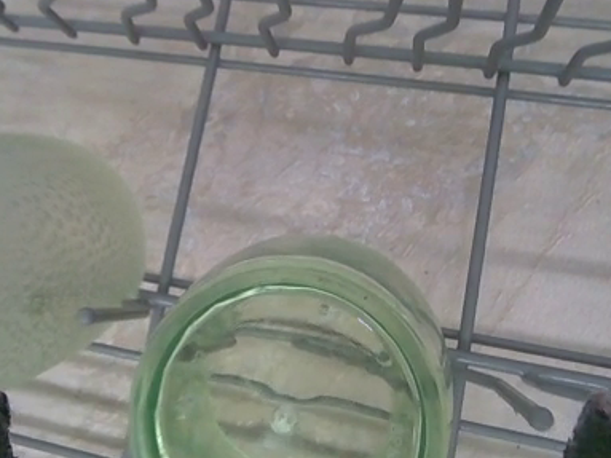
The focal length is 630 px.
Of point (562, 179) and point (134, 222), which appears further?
point (562, 179)

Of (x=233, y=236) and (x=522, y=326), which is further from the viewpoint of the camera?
(x=233, y=236)

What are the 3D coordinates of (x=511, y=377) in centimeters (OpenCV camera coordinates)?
(7.8, 5.7, 24.3)

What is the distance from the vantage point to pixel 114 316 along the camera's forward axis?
19.1 centimetres

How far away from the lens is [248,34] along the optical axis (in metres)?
0.28

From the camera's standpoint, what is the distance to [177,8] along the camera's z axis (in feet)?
0.95

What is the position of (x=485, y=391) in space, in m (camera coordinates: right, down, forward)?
(0.069, 0.062, 0.242)

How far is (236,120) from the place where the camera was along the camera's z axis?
277mm

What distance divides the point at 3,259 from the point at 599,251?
0.21 metres

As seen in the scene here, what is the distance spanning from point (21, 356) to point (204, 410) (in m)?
0.05

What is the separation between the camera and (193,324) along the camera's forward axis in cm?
12.4

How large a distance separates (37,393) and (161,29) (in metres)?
0.17

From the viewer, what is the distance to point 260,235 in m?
0.27

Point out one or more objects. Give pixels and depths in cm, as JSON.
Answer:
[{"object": "green cup", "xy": [291, 415], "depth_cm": 12.5}]

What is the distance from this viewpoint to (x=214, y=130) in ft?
0.91

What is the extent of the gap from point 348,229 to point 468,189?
0.168 feet

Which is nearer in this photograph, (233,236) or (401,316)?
(401,316)

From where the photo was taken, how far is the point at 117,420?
260mm
